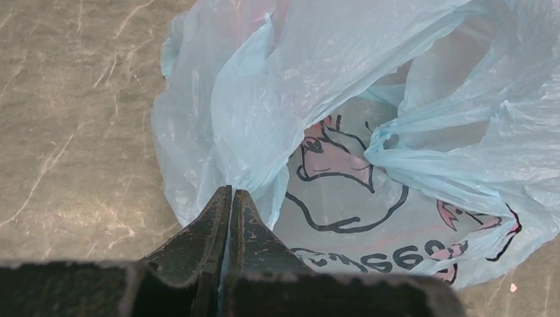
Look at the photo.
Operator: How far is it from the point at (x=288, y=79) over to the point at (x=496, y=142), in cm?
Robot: About 17.4 centimetres.
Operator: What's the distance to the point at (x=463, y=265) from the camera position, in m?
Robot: About 0.274 metres.
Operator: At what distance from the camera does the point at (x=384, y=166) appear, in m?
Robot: About 0.357 metres.
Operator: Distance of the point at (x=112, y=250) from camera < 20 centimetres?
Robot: No.
